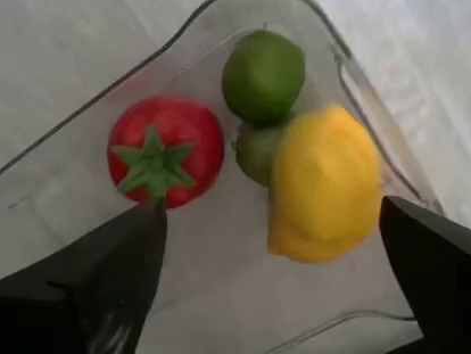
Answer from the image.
<question>If the camera were level and pointing due north, would the yellow lemon seen at (323, 182) be toward the east or west?</question>
<answer>east</answer>
<question>If the red tomato seen at (165, 149) tows the yellow lemon seen at (323, 182) behind it, which way is the pair heading in the image, right or left?</question>
<answer>left</answer>
